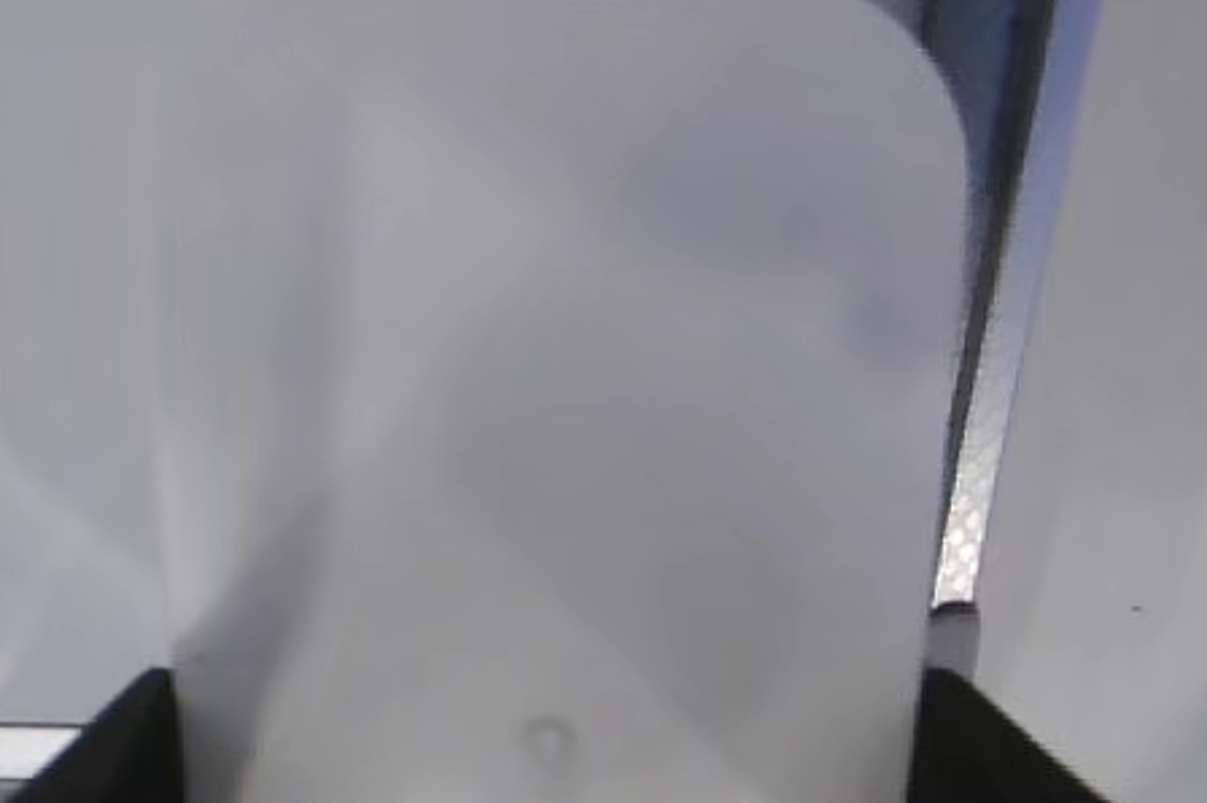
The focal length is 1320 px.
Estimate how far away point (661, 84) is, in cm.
9.0
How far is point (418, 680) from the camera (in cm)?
10.4
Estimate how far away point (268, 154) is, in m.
0.09
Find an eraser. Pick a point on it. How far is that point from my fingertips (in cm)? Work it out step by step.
Where the fingertips would meet: at (543, 748), depth: about 12.1 cm
Eraser: at (575, 470), depth: about 9.9 cm
Forward = object depth - fingertip depth = 9.9 - 12.1 = -2.2 cm
Right of the fingertips: about 0.3 cm
Down from the fingertips: about -2.5 cm
Straight-line distance = sqrt(forward^2 + right^2 + down^2) = sqrt((-2.2)^2 + 0.3^2 + (-2.5)^2) = 3.3 cm
